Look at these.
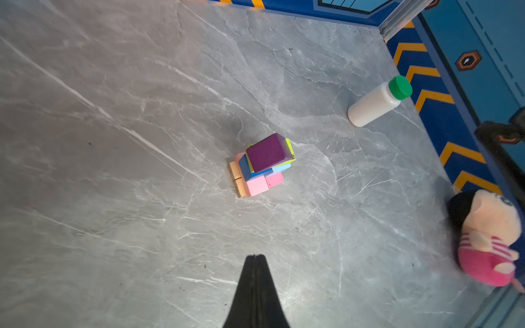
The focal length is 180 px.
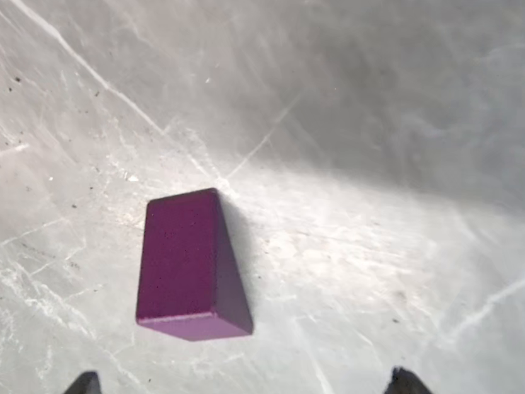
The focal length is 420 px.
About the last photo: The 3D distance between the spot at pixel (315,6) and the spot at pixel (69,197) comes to 117 millimeters.
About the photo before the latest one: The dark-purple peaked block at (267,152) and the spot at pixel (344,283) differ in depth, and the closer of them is the dark-purple peaked block at (267,152).
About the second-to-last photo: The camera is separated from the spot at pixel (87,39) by 263 millimeters.
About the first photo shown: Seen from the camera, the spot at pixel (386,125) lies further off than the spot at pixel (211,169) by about 180 millimeters.
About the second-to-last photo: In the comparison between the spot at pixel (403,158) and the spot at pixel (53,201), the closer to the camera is the spot at pixel (53,201).
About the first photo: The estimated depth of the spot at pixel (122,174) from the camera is 234 millimeters.
